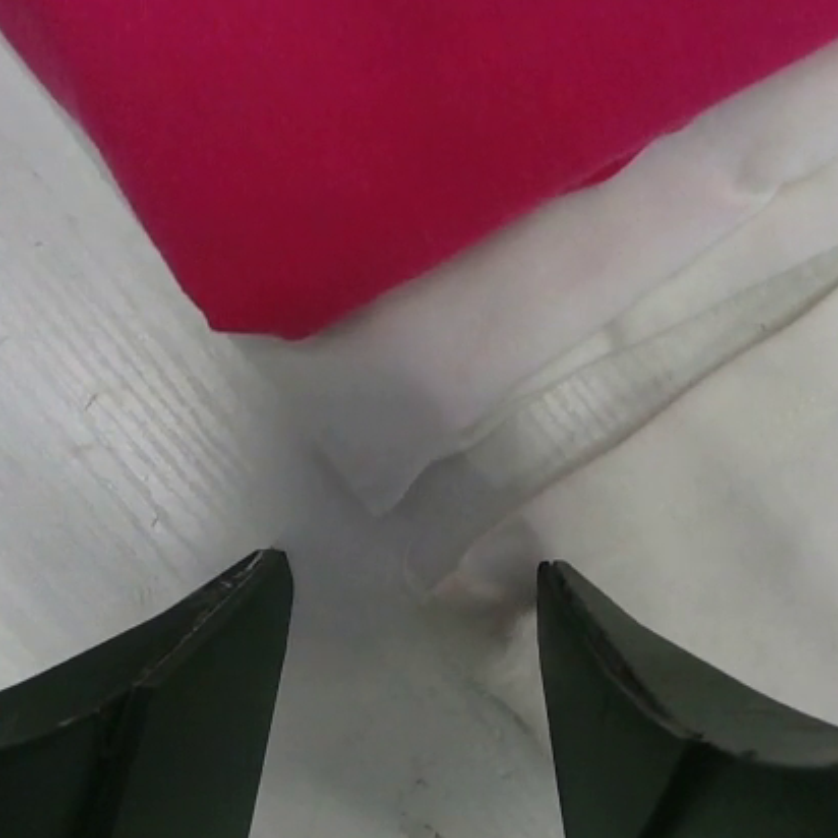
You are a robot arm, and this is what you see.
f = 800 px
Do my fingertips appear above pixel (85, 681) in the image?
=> yes
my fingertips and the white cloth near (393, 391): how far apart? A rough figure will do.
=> 4 centimeters
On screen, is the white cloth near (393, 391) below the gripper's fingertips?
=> no
